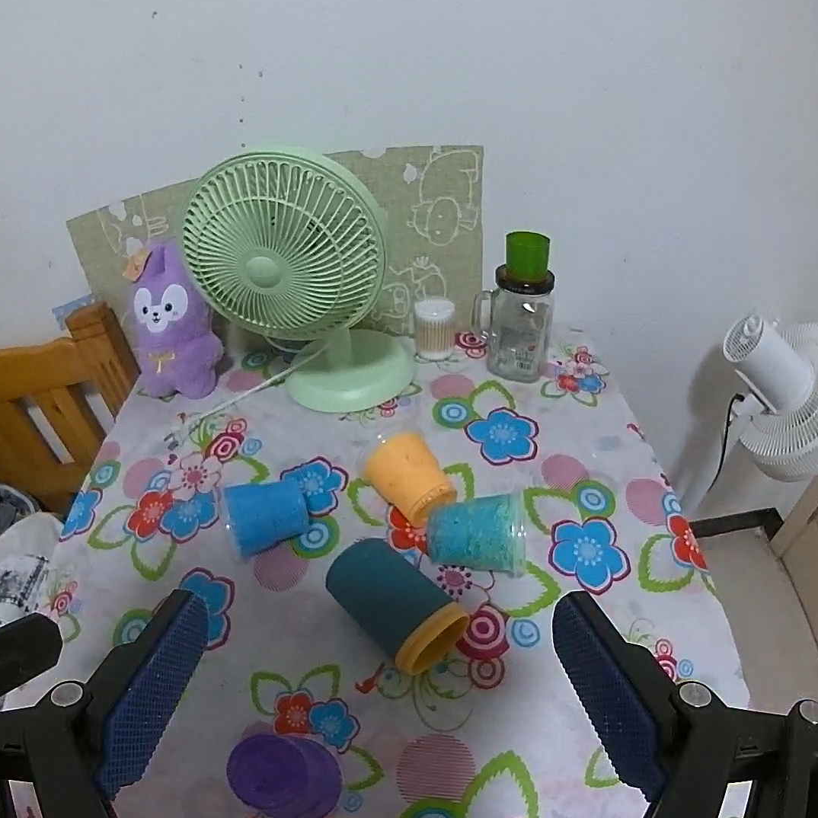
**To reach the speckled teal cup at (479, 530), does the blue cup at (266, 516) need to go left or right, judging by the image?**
right

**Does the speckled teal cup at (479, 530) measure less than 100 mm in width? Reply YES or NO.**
YES

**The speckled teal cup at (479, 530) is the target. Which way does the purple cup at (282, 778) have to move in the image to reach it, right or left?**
right

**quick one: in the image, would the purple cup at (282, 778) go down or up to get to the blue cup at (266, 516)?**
up

